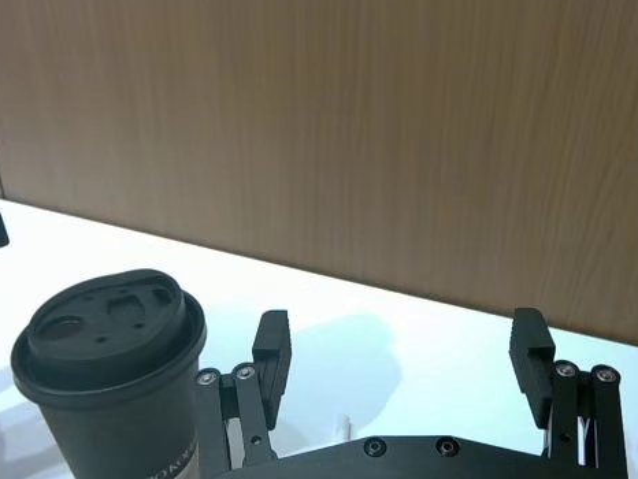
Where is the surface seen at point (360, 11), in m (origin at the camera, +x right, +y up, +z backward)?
(0.031, 0.167, -0.384)

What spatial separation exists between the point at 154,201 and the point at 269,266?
14.3 centimetres

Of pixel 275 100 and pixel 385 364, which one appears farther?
pixel 275 100

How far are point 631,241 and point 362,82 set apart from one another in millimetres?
233

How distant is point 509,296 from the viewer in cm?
43.8

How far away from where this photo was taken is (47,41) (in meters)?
0.529

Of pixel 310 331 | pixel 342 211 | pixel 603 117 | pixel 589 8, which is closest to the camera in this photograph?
pixel 589 8

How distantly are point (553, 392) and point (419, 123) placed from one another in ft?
0.958

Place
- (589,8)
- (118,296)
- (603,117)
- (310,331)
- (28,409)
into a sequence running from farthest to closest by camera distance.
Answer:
(310,331), (28,409), (603,117), (589,8), (118,296)

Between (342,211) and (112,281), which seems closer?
(112,281)

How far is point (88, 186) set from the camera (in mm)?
597

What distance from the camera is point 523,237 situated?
0.410 metres

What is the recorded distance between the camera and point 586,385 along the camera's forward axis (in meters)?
0.144

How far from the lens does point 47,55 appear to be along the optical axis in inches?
21.17

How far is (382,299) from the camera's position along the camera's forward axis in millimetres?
470

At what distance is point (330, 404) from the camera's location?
366 millimetres

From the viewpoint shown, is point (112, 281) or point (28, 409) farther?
point (28, 409)

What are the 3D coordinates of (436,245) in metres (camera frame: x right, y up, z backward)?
(0.099, -0.005, -0.447)

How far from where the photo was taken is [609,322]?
41.0cm

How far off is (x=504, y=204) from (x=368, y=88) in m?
0.138

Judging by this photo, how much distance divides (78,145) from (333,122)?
295mm

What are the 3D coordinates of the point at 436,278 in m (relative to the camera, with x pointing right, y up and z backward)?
(0.101, -0.034, -0.461)

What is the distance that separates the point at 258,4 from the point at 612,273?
13.52 inches
